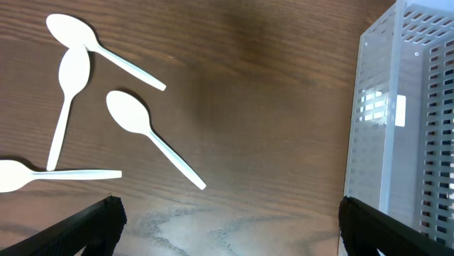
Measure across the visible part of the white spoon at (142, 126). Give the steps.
Actual size ≈ 17.3 cm
Edges: (109, 93), (204, 188)
Size in pixels = √((204 - 109)² + (188 - 93)²) = 134 px
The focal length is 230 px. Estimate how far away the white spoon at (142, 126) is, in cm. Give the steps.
Depth = focal length · actual size / size in pixels = 230 · 17.3 / 134 = 29.7 cm
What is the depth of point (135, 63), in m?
0.308
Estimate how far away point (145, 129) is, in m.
0.298
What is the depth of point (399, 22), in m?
0.246
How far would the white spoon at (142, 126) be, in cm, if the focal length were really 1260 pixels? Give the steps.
Depth = focal length · actual size / size in pixels = 1260 · 17.3 / 134 = 162.7 cm
